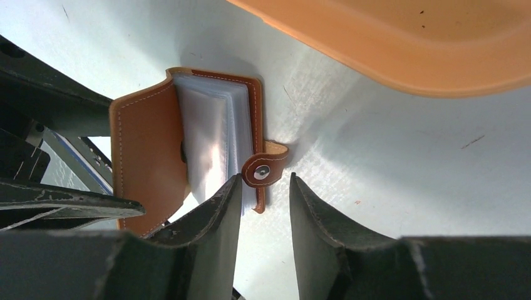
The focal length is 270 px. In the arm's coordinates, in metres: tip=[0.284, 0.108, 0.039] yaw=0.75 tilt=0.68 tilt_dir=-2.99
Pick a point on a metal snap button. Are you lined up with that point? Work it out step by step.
Metal snap button: pixel (262, 171)
Spot straight below the gripper: (264, 180)
Gap right in the image ≈ -0.002 m
Gap up in the image ≈ 0.006 m
Image right, in the arm's axes = (cos(yaw), sin(yaw)) = (cos(0.75), sin(0.75)) = (0.732, 0.682)
Image up, in the arm's axes = (-sin(yaw), cos(yaw)) = (-0.682, 0.732)
Move = gap right × image right + gap up × image up = -0.002 × (0.732, 0.682) + 0.006 × (-0.682, 0.732) = (-0.006, 0.003) m
Goal = tip + move = (0.284, 0.108) + (-0.006, 0.003) = (0.278, 0.111) m
Distance to move = √((-0.006)² + 0.003²) = 0.007 m
Lined up (within 0.02 m)? 0.007 < 0.02, so yes
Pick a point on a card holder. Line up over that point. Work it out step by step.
Card holder: pixel (151, 171)
Spot straight below the gripper: (264, 180)
Gap right in the image ≈ -0.066 m
Gap up in the image ≈ -0.005 m (measured in the arm's xy plane; from this camera angle, the point appears above the landing spot)
Image right, in the arm's axes = (cos(yaw), sin(yaw)) = (cos(0.75), sin(0.75)) = (0.732, 0.682)
Image up, in the arm's axes = (-sin(yaw), cos(yaw)) = (-0.682, 0.732)
Move = gap right × image right + gap up × image up = -0.066 × (0.732, 0.682) + (-0.005) × (-0.682, 0.732) = (-0.045, -0.049) m
Goal = tip + move = (0.284, 0.108) + (-0.045, -0.049) = (0.239, 0.059) m
Distance to move = √((-0.045)² + (-0.049)²) = 0.067 m
Lined up to begin with (within 0.02 m)? 0.067 ≥ 0.02, so no
